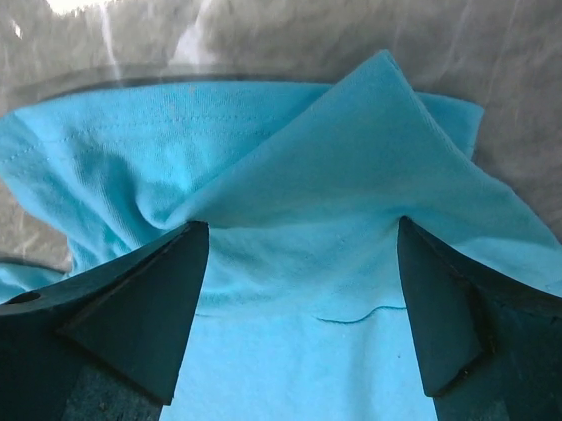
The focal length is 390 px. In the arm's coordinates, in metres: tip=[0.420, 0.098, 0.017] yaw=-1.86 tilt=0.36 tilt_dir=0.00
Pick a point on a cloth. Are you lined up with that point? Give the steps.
Cloth: pixel (301, 175)
Going straight down, the gripper lands at: (301, 227)
Gap right in the picture ≈ 0.002 m
Gap up in the picture ≈ 0.026 m
Picture right, in the arm's axes = (cos(yaw), sin(yaw)) = (cos(-1.86), sin(-1.86)) = (-0.285, -0.958)
Picture up, in the arm's axes = (-sin(yaw), cos(yaw)) = (0.958, -0.285)
Move = gap right × picture right + gap up × picture up = 0.002 × (-0.285, -0.958) + 0.026 × (0.958, -0.285) = (0.024, -0.009) m
New position = tip + move = (0.420, 0.098) + (0.024, -0.009) = (0.444, 0.089) m
Length of the move = √(0.024² + (-0.009)²) = 0.026 m
Lined up (within 0.02 m)? 0.026 ≥ 0.02, so no
